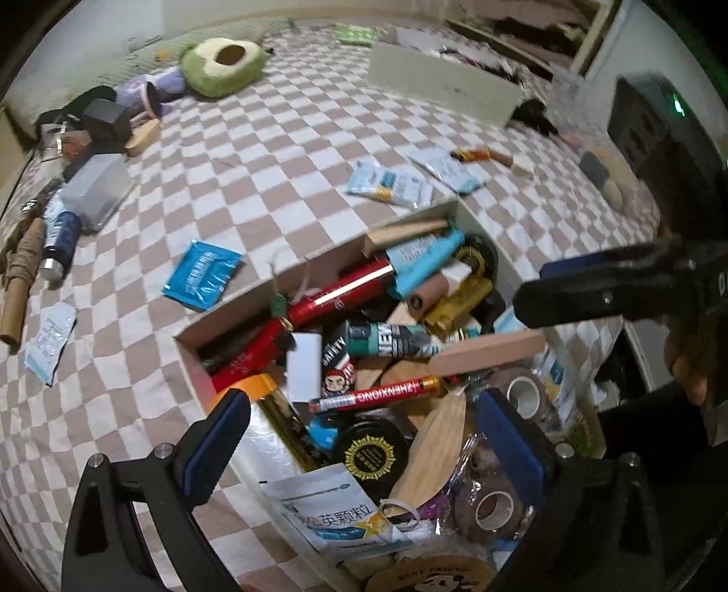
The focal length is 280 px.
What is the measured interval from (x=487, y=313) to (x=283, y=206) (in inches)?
9.18

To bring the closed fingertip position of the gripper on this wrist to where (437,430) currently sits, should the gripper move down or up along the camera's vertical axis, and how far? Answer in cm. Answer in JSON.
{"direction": "down", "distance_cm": 4.2}

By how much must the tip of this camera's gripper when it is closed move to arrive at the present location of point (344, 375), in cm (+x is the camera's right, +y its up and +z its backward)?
(-1.1, -0.8, -5.6)

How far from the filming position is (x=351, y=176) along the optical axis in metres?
0.311

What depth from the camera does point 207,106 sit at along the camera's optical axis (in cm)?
37.1

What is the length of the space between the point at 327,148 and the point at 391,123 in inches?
5.42

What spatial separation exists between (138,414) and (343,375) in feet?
0.607

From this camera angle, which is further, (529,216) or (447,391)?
(529,216)

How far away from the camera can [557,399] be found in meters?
0.175

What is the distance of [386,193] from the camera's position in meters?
0.291

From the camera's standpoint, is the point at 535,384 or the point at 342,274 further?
the point at 342,274

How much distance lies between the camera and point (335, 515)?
0.136 meters

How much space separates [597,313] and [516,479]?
0.064 m

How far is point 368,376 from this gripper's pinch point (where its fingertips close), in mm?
68

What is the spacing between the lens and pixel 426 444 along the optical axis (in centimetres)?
16.3

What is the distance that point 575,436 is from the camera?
0.188 metres

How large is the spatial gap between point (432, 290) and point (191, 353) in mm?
184

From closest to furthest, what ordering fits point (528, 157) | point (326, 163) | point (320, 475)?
point (320, 475) → point (326, 163) → point (528, 157)

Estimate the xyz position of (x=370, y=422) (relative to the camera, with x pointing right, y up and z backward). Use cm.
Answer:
(0.5, -6.8, -16.3)

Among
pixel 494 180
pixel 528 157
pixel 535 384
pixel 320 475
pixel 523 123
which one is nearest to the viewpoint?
pixel 320 475

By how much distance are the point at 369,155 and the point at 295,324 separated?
0.268m

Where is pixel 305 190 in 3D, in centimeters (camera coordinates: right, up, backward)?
(-6.4, 14.0, -29.5)

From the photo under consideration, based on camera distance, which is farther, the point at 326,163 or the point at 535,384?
the point at 326,163

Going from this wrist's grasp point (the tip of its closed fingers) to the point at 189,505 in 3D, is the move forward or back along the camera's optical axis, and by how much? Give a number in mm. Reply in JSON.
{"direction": "back", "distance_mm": 75}

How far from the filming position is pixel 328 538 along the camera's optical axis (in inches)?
5.71

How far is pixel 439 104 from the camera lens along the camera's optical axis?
443 mm

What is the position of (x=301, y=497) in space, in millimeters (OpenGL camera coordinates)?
(-36, -112, -140)
